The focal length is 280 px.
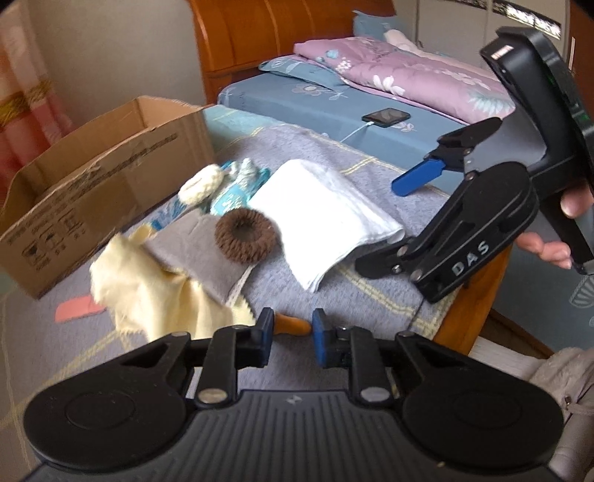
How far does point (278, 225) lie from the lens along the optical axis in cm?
21.4

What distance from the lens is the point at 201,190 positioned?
20.5cm

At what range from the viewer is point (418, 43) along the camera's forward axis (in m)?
2.002

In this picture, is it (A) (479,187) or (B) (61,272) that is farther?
(B) (61,272)

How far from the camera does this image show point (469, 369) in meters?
0.062

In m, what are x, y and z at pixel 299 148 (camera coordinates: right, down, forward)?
(0.007, -0.120, 0.313)

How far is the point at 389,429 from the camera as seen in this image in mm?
47

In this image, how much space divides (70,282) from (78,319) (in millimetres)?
49

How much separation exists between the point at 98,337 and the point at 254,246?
0.141m

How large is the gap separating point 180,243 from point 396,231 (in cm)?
15.3

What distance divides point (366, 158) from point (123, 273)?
0.893ft

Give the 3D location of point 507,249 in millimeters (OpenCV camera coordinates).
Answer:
(192, 0, 195)

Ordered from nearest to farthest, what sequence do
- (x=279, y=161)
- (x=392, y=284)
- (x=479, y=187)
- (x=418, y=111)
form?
(x=479, y=187)
(x=392, y=284)
(x=279, y=161)
(x=418, y=111)

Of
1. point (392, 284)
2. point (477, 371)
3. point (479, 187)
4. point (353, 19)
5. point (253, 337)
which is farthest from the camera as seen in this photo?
point (353, 19)

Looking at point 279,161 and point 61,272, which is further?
point 279,161

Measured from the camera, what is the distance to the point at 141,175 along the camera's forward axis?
0.734 feet

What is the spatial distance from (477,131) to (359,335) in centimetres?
18.8

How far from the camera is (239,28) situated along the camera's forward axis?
0.860 m

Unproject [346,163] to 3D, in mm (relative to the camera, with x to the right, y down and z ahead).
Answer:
(58, -94, 290)

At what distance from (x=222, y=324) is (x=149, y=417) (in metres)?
0.113

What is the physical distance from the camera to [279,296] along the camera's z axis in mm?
183

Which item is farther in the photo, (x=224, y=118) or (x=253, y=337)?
(x=224, y=118)

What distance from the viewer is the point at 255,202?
215mm
